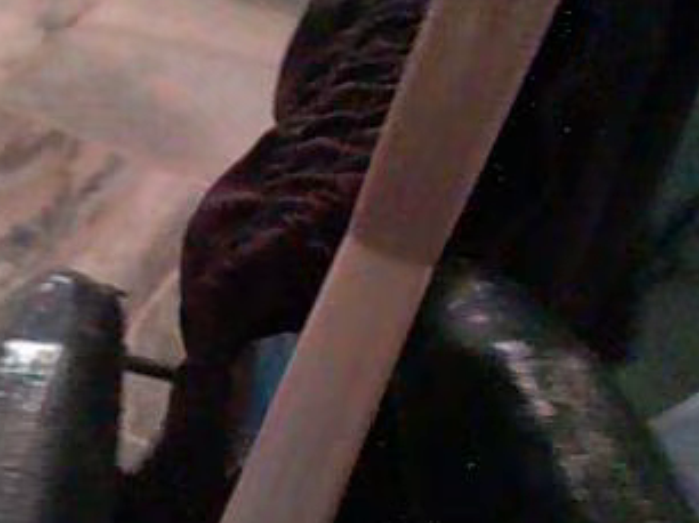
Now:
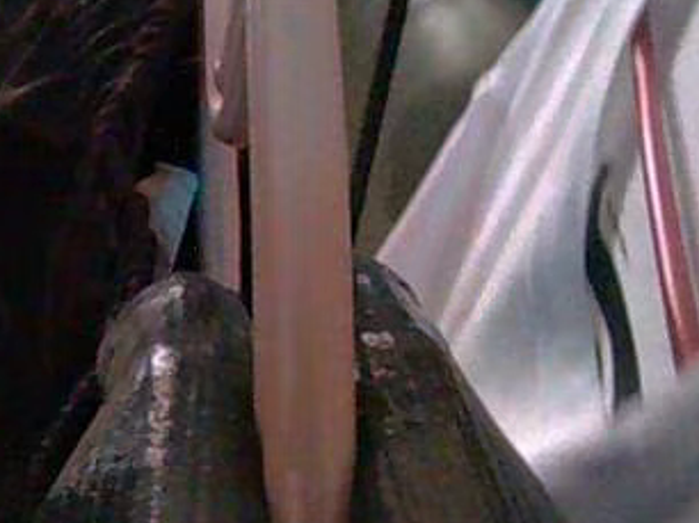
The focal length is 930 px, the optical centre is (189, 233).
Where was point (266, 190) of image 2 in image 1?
moved
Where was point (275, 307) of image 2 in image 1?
moved
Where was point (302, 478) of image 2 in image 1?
moved
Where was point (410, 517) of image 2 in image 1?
on the gripper
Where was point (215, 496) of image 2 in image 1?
on the gripper
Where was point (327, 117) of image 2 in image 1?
moved
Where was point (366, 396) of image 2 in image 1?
on the gripper
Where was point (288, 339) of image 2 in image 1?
moved
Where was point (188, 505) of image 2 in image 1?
on the gripper
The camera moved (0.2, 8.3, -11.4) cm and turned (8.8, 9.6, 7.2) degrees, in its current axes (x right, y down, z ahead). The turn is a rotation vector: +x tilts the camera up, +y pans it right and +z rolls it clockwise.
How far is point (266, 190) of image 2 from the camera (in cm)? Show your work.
Same point in image 1: it moved, so can't triangulate
Estimated depth ≈ 7.2 cm
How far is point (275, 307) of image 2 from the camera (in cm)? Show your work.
Same point in image 1: it moved, so can't triangulate
Estimated depth ≈ 6.8 cm
